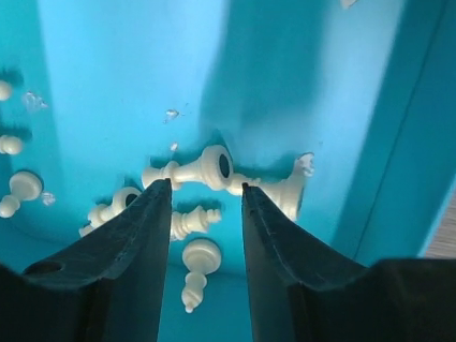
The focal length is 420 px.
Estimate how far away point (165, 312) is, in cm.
19.4
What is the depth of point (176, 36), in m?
0.16
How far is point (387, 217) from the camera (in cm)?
15.9
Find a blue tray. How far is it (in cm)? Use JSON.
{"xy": [381, 86], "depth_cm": 15.6}
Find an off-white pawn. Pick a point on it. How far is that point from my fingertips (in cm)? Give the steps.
Where the fingertips would meet: pixel (205, 189), depth ≈ 14.9 cm
Off-white pawn: pixel (201, 252), depth ≈ 20.6 cm
Forward = object depth − fingertip depth = 20.6 − 14.9 = 5.7 cm
Right of the fingertips ≈ -0.3 cm
Down from the fingertips ≈ 3.8 cm
Straight-line distance = √(forward² + right² + down²) = √(5.7² + (-0.3)² + 3.8²) = 6.9 cm
